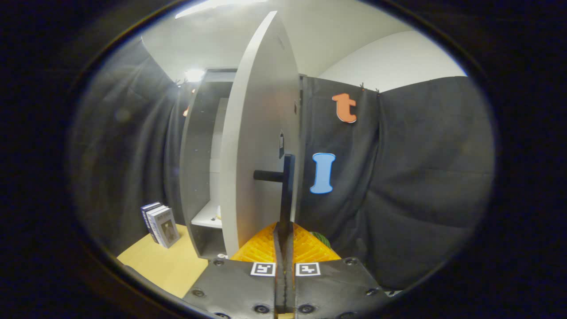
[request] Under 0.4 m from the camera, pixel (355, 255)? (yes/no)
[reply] No
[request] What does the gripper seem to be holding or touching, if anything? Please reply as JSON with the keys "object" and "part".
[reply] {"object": "cabinet door", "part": "dark handle"}
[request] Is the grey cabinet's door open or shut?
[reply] Open
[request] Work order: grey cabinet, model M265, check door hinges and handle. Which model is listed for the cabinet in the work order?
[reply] The cabinet is listed as model M265.
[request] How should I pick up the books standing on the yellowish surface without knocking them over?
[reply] Grip them together gently from both sides and lift straight up so none of them topple.
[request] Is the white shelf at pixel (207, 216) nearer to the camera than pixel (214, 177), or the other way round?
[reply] The white shelf at pixel (207, 216)
